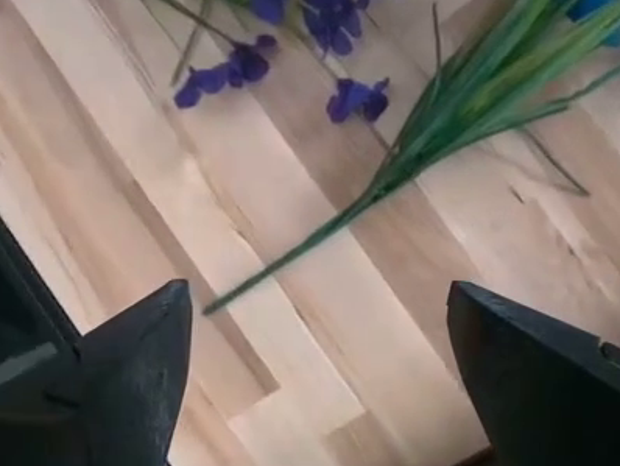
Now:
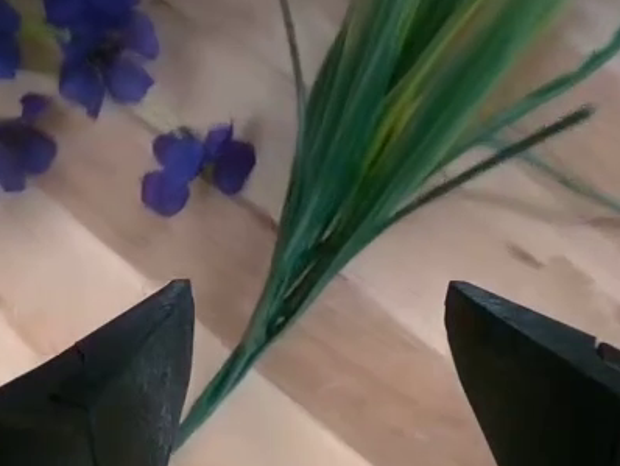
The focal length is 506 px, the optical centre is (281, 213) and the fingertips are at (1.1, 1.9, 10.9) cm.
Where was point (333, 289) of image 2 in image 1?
[407, 189]
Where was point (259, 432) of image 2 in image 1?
[337, 265]
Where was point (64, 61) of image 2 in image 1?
[307, 23]
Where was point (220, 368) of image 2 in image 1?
[329, 220]
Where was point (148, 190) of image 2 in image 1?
[333, 104]
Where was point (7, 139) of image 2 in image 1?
[244, 56]
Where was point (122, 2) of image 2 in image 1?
[350, 3]
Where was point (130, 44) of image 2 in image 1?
[345, 26]
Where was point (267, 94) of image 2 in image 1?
[405, 75]
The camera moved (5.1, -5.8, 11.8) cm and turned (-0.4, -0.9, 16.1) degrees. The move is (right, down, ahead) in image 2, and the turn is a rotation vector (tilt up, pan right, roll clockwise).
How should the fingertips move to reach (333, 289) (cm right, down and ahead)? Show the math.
Match in image 1: (407, 189)
Lens distortion: small
Corrected for the turn = (407, 189) rotated by (0.4, 0.9, -16.1) degrees = (403, 150)
Disparity in y = 150 − 289 = -139 px
Pixels from centre = 150 − 213 = -63 px
Depth = (focal length × move down − pixels from centre × move ahead) ÷ disparity = (506 × (-5.8) − (-63) × 11.8) ÷ (-139) = (-2934.8 − (-743.4)) ÷ (-139) = -2191.4 ÷ (-139) = 15.8 cm
Right of the camera = (x − centre x) × depth ÷ focal length = (333 − 281) × 15.8 ÷ 506 = 1.6 cm
Down from the camera = (y − centre y) × depth ÷ focal length = (289 − 213) × 15.8 ÷ 506 = 2.4 cm
From the fingertips = (right, down, depth) − fingertips = (1.6, 2.4, 15.8) − (1.1, 1.9, 10.9) = (0.5, 0.5, 4.9) cm
Between the fingers? no
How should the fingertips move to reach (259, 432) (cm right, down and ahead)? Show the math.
Match in image 1: (337, 265)
Lens distortion: small
Corrected for the turn = (337, 265) rotated by (0.4, 0.9, -16.1) degrees = (357, 243)
Disparity in y = 243 − 432 = -189 px
Pixels from centre = 243 − 213 = 30 px
Depth = (focal length × move down − pixels from centre × move ahead) ÷ disparity = (506 × (-5.8) − 30 × 11.8) ÷ (-189) = (-2934.8 − 354) ÷ (-189) = -3288.8 ÷ (-189) = 17.4 cm
Right of the camera = (x − centre x) × depth ÷ focal length = (259 − 281) × 17.4 ÷ 506 = -0.8 cm
Down from the camera = (y − centre y) × depth ÷ focal length = (432 − 213) × 17.4 ÷ 506 = 7.5 cm
From the fingertips = (right, down, depth) − fingertips = (-0.8, 7.5, 17.4) − (1.1, 1.9, 10.9) = (-1.9, 5.6, 6.5) cm
Between the fingers? no
